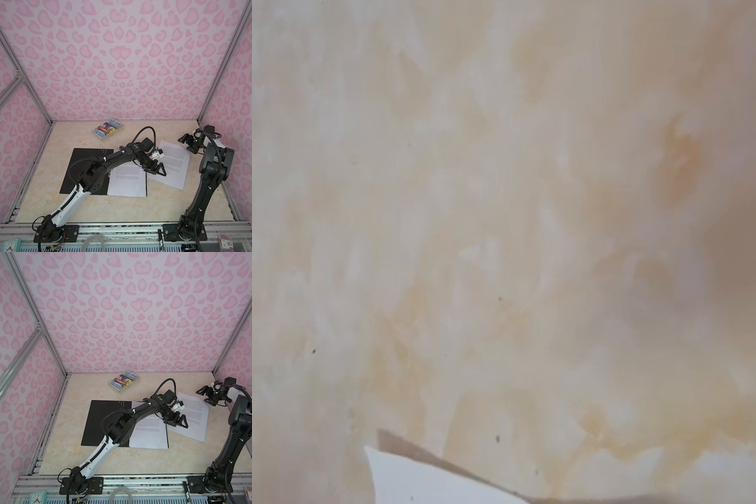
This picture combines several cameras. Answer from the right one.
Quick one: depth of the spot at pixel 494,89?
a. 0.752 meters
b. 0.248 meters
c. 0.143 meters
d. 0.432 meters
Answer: c
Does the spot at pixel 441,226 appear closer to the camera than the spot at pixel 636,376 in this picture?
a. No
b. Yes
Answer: a
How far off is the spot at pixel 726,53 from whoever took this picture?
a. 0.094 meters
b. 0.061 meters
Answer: a
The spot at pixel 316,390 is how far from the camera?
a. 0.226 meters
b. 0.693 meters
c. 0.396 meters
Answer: a
